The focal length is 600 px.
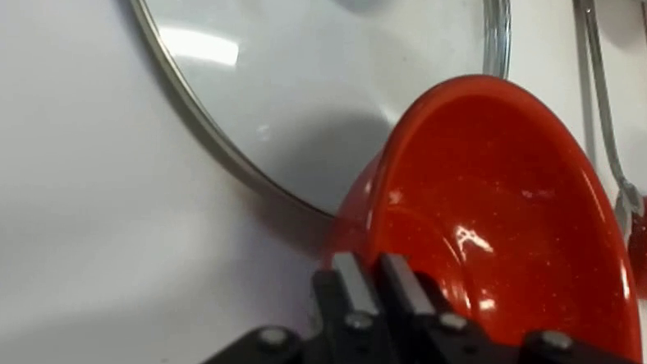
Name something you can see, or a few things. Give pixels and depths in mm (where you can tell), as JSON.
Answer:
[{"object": "red bowl", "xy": [511, 211], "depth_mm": 279}, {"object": "glass lid", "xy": [256, 54]}]

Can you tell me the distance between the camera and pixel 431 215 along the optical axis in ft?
0.89

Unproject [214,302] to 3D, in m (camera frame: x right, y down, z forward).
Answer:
(-0.038, 0.042, 0.207)

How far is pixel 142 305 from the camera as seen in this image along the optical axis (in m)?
0.19

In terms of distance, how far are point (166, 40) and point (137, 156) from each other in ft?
0.14

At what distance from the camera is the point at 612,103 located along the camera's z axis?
50.1cm

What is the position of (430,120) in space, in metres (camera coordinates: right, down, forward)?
(0.036, -0.021, 0.214)

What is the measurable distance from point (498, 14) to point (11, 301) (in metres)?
0.32

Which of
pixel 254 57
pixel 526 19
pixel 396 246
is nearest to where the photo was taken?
pixel 254 57

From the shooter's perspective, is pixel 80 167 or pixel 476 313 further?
pixel 476 313

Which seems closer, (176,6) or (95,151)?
(95,151)

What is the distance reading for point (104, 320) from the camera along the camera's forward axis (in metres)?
0.18

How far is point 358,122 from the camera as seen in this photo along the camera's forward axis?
0.895 feet

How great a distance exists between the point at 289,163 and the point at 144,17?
0.255 feet

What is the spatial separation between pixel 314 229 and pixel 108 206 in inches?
3.54

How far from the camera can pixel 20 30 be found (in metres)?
0.17

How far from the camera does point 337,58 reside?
26.7cm

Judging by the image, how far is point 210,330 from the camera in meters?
0.20
